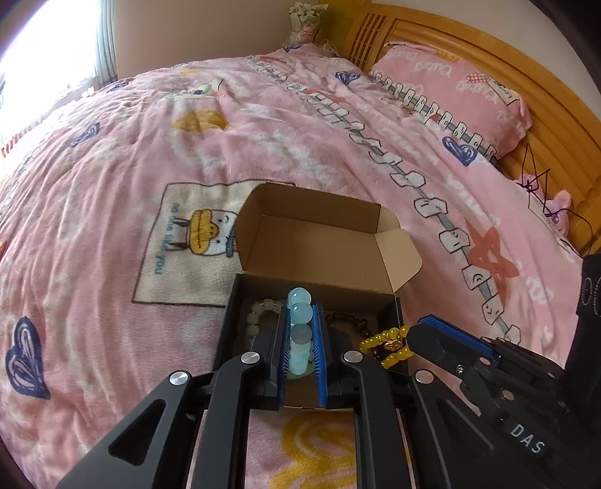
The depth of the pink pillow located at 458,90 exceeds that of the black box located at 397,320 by 28 cm.
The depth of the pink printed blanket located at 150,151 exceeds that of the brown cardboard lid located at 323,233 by 5 cm.
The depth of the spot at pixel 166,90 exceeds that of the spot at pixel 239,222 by 32 cm.
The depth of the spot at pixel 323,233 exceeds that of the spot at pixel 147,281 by 7 cm.
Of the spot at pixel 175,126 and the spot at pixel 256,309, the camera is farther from the spot at pixel 175,126.
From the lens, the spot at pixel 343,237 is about 26 cm away.
